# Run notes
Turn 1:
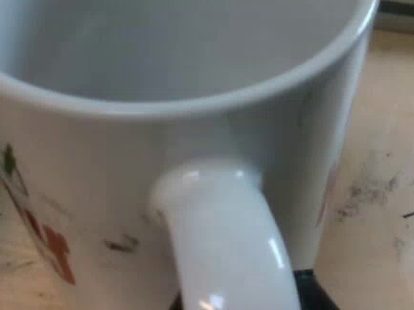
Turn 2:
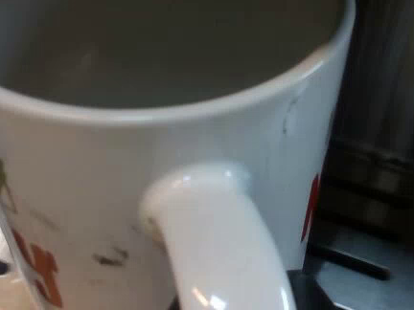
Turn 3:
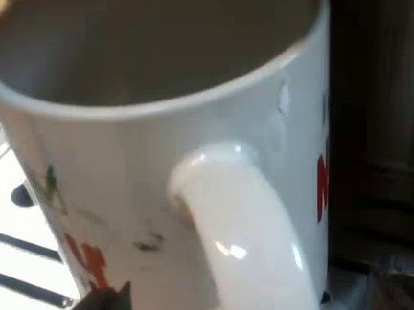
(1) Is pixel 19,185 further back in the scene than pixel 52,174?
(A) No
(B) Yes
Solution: B
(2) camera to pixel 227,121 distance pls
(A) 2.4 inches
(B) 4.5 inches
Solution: B
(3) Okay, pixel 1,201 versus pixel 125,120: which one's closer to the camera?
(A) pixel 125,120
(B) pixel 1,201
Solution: A
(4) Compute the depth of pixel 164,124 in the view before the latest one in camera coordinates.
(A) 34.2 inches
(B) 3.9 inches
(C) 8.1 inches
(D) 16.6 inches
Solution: B
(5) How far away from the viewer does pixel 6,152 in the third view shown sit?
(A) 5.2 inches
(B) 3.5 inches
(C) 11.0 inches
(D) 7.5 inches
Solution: C
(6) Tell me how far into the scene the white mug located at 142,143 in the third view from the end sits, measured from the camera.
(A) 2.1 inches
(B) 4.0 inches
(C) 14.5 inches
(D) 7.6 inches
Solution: B
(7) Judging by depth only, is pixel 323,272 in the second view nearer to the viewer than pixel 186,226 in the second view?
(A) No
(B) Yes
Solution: A
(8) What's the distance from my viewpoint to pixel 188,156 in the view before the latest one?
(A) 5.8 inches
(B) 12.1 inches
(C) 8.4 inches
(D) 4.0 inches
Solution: D
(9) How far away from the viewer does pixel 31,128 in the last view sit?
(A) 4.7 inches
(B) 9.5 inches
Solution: A
